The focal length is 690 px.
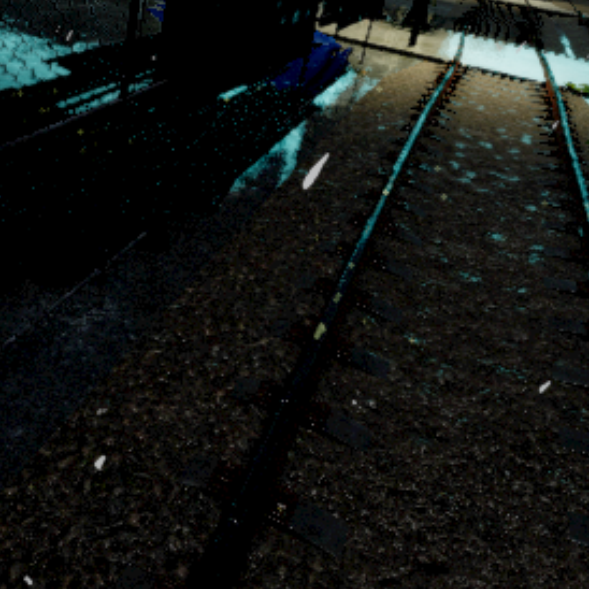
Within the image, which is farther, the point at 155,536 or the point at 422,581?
the point at 422,581

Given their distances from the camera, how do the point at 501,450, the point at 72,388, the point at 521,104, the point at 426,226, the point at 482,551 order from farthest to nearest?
the point at 521,104 → the point at 426,226 → the point at 501,450 → the point at 72,388 → the point at 482,551

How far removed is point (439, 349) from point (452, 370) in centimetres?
24

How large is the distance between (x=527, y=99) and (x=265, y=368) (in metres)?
11.4

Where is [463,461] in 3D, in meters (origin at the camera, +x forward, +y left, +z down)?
(4.53, -0.95, 0.92)

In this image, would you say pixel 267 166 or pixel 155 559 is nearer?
pixel 155 559

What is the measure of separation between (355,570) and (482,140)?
325 inches

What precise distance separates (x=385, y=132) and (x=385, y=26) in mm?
10799

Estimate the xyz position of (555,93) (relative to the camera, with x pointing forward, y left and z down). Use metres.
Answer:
(14.16, -5.21, -4.11)

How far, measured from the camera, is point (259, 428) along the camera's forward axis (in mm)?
4274

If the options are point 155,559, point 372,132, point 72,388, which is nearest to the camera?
point 155,559

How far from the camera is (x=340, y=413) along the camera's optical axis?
4529 millimetres

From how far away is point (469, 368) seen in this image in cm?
537

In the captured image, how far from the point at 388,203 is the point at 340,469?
3899 millimetres

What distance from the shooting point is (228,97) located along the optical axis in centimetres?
965

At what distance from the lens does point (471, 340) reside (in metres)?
5.70

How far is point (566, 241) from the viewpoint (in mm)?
7809

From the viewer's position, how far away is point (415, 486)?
14.0 ft

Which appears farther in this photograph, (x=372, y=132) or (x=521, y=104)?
(x=521, y=104)

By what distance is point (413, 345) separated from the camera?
545 cm

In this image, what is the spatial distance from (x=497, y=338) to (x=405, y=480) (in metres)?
1.94

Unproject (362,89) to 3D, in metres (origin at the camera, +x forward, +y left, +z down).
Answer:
(12.77, -1.28, -3.89)

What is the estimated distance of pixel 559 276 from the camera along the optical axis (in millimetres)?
7036
